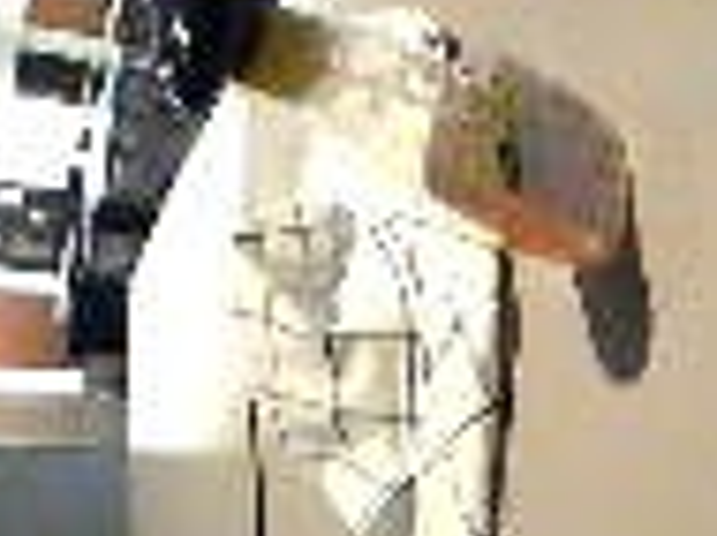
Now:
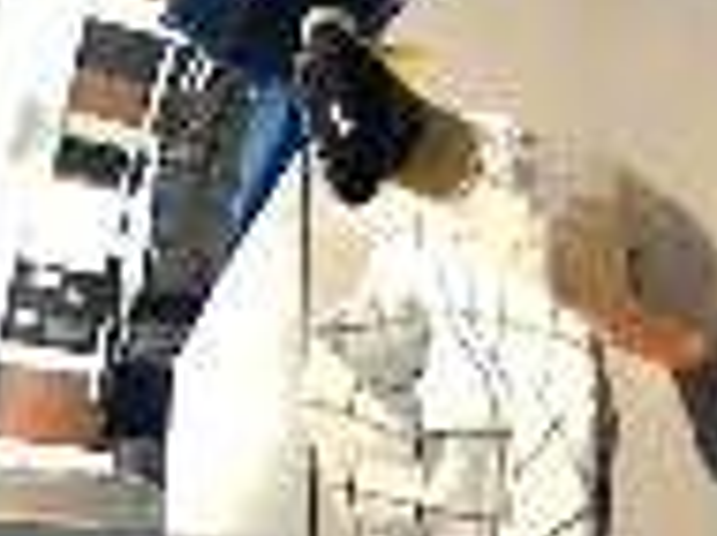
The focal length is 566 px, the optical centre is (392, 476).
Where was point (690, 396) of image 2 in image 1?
[588, 294]
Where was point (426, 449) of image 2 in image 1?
[336, 352]
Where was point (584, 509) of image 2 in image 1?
[486, 407]
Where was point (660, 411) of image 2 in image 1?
[557, 309]
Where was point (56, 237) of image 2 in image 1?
[19, 156]
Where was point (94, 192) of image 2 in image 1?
[55, 106]
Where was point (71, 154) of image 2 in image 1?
[31, 70]
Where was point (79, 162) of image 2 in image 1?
[39, 77]
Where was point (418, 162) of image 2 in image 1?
[262, 70]
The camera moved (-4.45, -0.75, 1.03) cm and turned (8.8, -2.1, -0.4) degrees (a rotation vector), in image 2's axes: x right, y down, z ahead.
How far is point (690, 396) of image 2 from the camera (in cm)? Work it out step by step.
In image 1: (588, 294)
Lens distortion: too large to triangulate
Depth by eye ≈ 28.4 cm
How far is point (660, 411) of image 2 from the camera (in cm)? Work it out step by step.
In image 1: (557, 309)
Lens distortion: too large to triangulate
Depth by eye ≈ 30.0 cm
